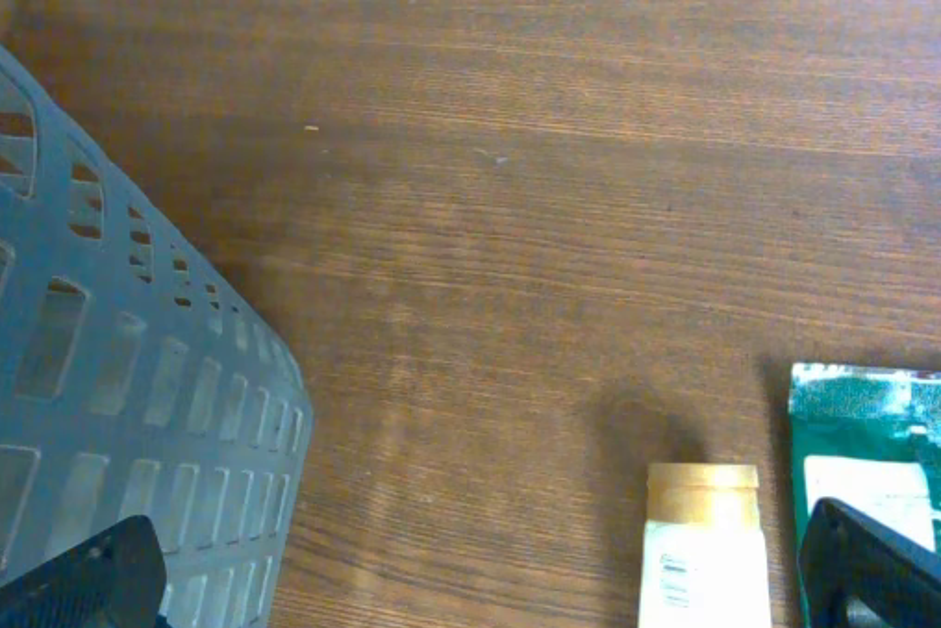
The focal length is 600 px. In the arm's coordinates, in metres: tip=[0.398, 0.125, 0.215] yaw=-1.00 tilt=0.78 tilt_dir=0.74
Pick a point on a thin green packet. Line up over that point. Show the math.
Thin green packet: pixel (925, 445)
Spot straight below the gripper: (535, 536)
Gap right in the picture ≈ 0.184 m
Gap up in the picture ≈ 0.042 m
Picture right, in the arm's axes = (cos(yaw), sin(yaw)) = (cos(-1.00), sin(-1.00)) = (0.540, -0.841)
Picture up, in the arm's axes = (-sin(yaw), cos(yaw)) = (0.841, 0.540)
Move = gap right × picture right + gap up × picture up = 0.184 × (0.540, -0.841) + 0.042 × (0.841, 0.540) = (0.135, -0.132) m
Target = tip + move = (0.398, 0.125) + (0.135, -0.132) = (0.533, -0.007) m
Length of the move = √(0.135² + (-0.132)²) = 0.189 m
Lined up before the move (within 0.02 m)? 0.189 ≥ 0.02, so no
